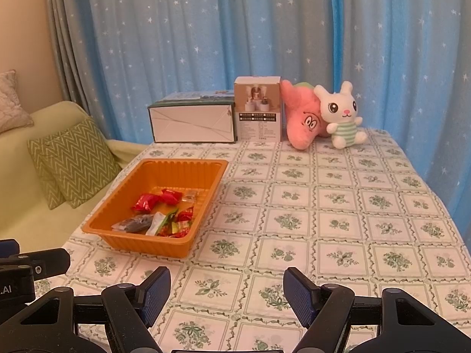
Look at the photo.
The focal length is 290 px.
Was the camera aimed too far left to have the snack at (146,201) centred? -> no
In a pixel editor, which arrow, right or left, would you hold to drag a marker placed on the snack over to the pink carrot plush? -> right
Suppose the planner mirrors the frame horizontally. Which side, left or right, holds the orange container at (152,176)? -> right
